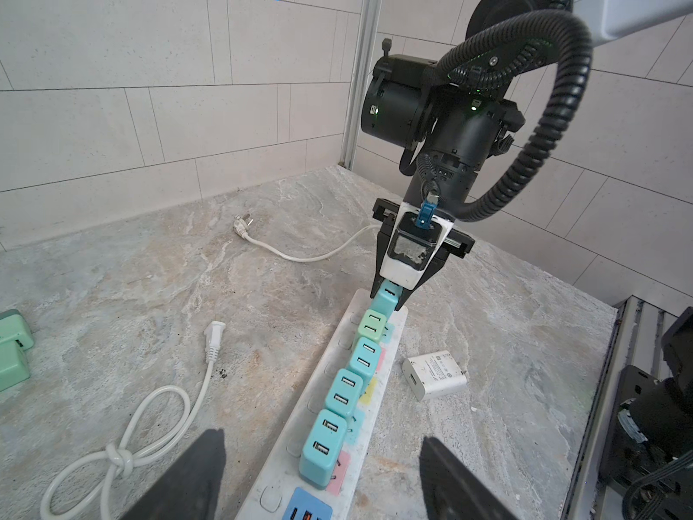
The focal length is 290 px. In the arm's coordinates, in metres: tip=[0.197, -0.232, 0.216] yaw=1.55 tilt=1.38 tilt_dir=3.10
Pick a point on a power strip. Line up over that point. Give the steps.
Power strip: at (268, 501)
Where the gripper would land: below the image
Gap right in the image ≈ -0.026 m
Gap up in the image ≈ 0.040 m
Image right, in the arm's axes = (cos(yaw), sin(yaw)) = (cos(1.55), sin(1.55)) = (0.021, 1.000)
Image up, in the arm's axes = (-sin(yaw), cos(yaw)) = (-1.000, 0.021)
Move = gap right × image right + gap up × image up = -0.026 × (0.021, 1.000) + 0.040 × (-1.000, 0.021) = (-0.041, -0.025) m
Target = tip + move = (0.197, -0.232) + (-0.041, -0.025) = (0.156, -0.257) m
Distance to move = √((-0.041)² + (-0.025)²) = 0.048 m
Lined up before the move (within 0.02 m)? 0.048 ≥ 0.02, so no
